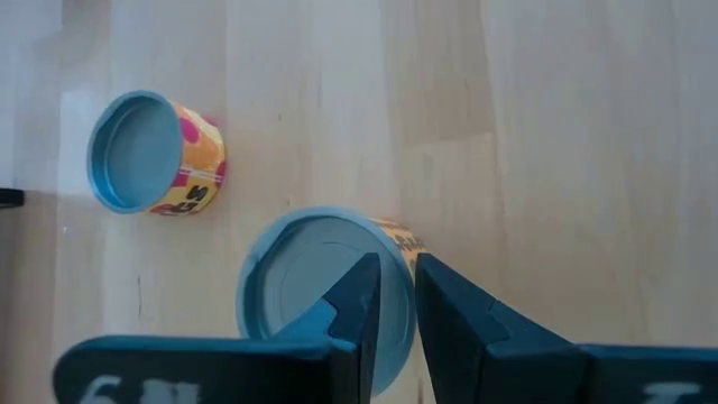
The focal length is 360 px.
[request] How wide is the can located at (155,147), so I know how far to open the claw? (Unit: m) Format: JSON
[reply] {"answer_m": 0.071}
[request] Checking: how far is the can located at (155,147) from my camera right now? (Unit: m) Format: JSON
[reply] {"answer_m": 0.184}
